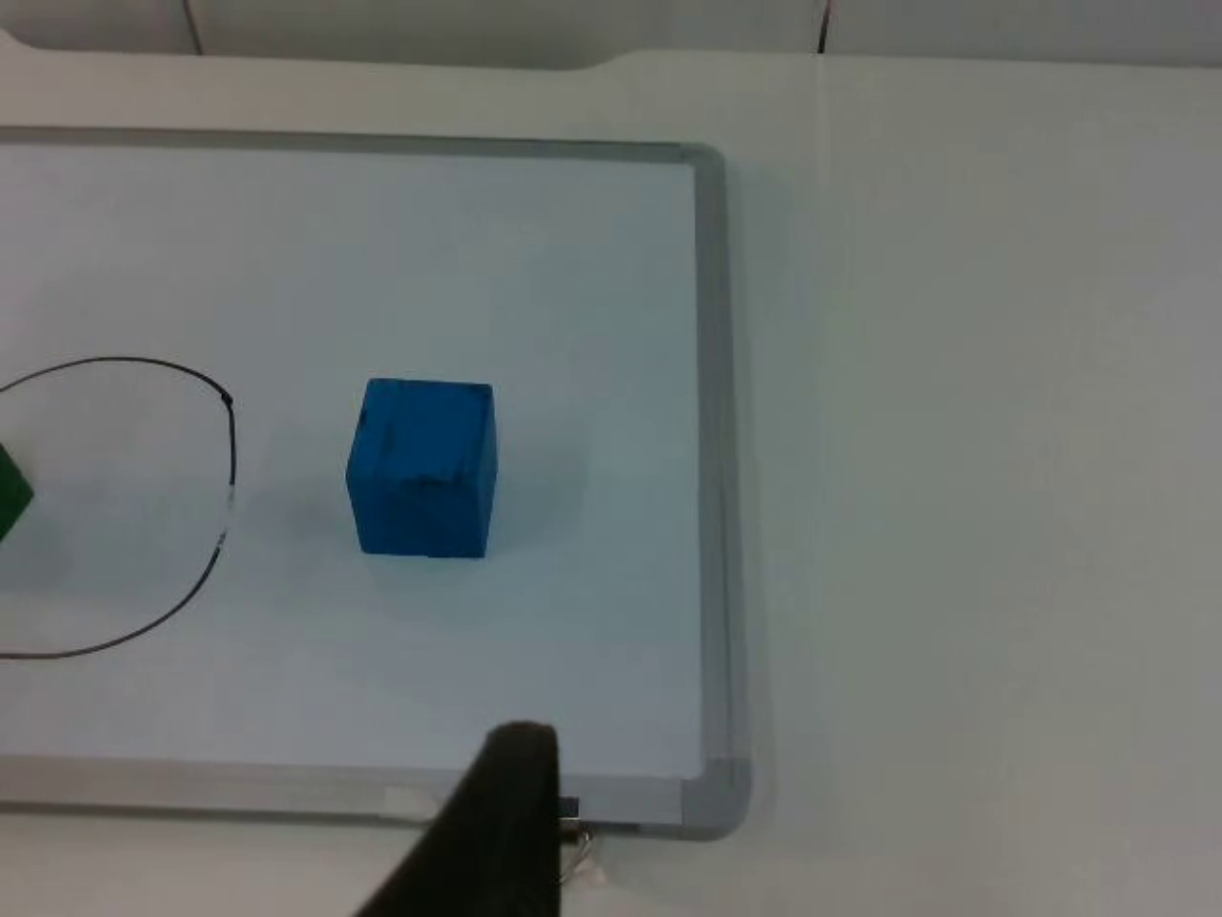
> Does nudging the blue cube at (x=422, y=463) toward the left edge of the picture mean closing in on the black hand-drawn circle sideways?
yes
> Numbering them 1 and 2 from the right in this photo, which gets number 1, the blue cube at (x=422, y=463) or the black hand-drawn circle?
the blue cube
